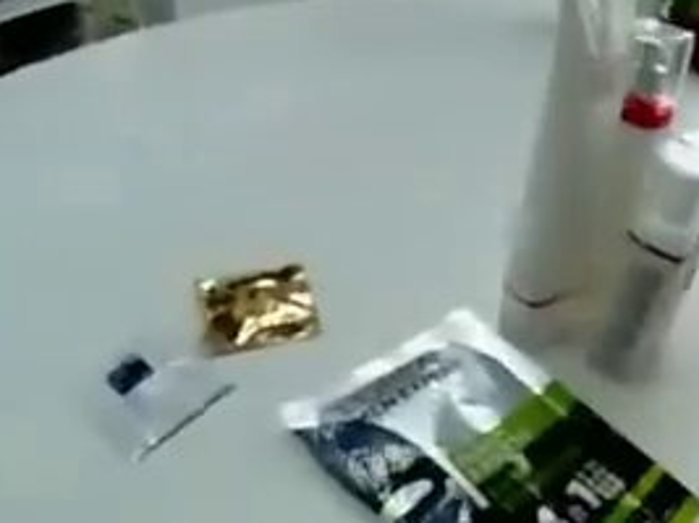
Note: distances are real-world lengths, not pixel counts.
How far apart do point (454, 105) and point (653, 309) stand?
0.379m

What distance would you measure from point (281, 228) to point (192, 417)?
156 mm

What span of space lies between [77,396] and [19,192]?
0.273 metres

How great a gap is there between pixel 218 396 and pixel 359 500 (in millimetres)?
86

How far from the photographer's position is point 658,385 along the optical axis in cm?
25.2

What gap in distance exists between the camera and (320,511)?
0.663 feet

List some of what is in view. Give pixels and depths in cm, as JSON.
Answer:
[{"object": "white counter", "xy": [17, 228], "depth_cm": 38.0}, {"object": "flat green pouch", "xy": [501, 490], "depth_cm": 20.3}]

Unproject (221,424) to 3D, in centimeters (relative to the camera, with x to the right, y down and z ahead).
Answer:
(-5.8, 7.2, 23.7)

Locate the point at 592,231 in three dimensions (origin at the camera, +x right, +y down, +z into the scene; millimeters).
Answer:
(108, -16, 232)

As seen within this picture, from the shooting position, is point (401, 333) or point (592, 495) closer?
point (592, 495)

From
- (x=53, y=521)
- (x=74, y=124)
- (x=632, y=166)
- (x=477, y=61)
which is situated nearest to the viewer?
(x=53, y=521)

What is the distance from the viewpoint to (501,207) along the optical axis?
0.387 m

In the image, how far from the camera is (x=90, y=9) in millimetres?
2343

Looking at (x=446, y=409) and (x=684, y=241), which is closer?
(x=684, y=241)

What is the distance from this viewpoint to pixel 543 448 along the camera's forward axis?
0.220 m

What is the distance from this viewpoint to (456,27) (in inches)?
34.93

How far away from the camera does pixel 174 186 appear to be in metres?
0.415

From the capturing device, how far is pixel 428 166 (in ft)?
1.436
